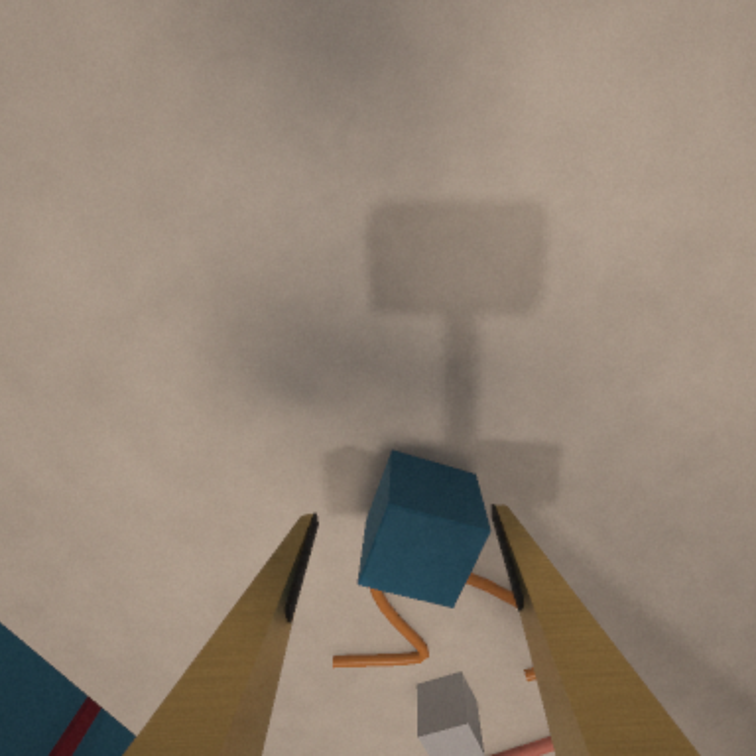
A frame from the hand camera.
Which way should the end effector shift to line up with the block seen at <449, 717>, left or right?
A: left B: right
B
aligned with the block seen at <424, 530> within 0.011 meters?
A: Yes B: No
B
In the direction the gripper is pointing, how far off is the block seen at <424, 530>? No need to be exact.
0.02 meters.
Tell me whether point <676, 627> is left or right of the end effector.
A: right B: left
A
How far does the TCP still need to travel forward to reach the level of the block seen at <449, 717>?
A: 0.03 meters B: 0.02 meters C: 0.04 meters D: 0.07 meters
C
How far away along the pointing direction is point <676, 627> from the gripper fingertips?
A: 0.07 meters B: 0.04 meters C: 0.02 meters
A
Would moving the gripper 0.2 meters in its pointing direction leave it still before point <235, 489>?
A: No B: Yes
A
